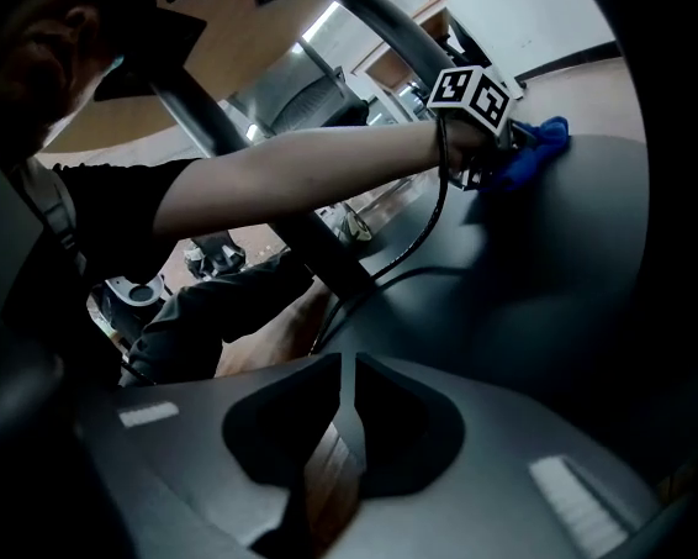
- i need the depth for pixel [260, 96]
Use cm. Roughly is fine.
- 59 centimeters.
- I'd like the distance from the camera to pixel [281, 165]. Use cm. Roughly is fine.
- 18 centimeters.
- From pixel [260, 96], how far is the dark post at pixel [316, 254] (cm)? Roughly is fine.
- 92 centimeters.
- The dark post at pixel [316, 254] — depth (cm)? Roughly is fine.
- 29 centimeters.
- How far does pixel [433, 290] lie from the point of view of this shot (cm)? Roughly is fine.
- 21 centimeters.
